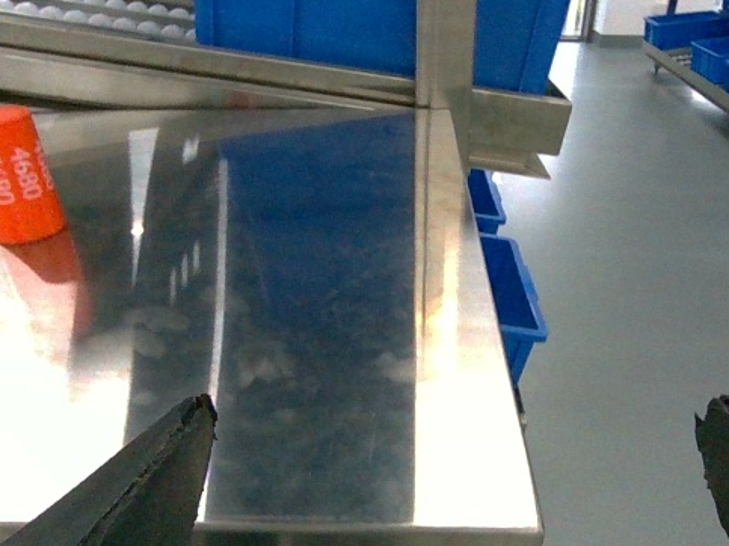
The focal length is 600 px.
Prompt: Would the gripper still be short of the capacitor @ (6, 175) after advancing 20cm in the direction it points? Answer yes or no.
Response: yes

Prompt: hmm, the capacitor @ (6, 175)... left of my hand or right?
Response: left

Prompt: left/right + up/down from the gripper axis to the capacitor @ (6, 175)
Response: 27.0cm to the left and 7.0cm down

